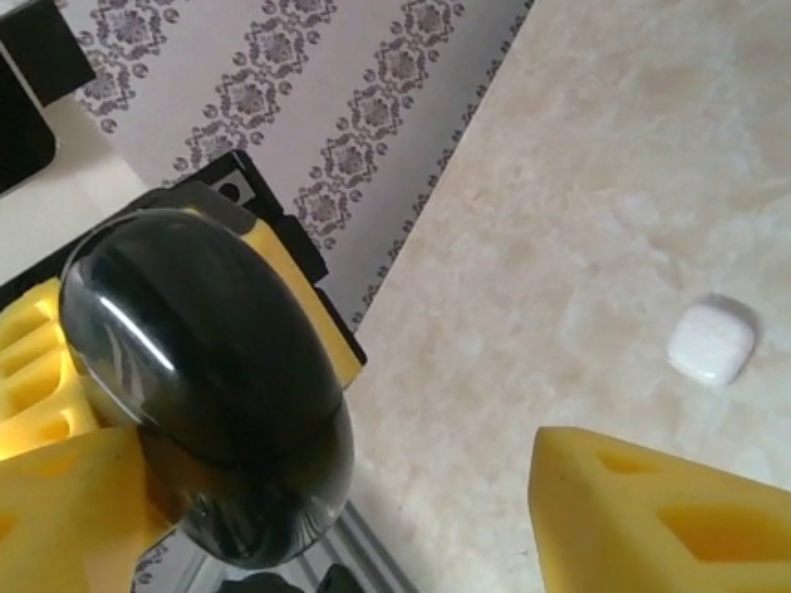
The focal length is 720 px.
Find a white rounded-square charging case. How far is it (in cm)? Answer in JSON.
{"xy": [713, 341], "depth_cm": 42.0}
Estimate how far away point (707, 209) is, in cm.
48.6
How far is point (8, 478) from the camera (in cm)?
7.5
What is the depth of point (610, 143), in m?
0.586
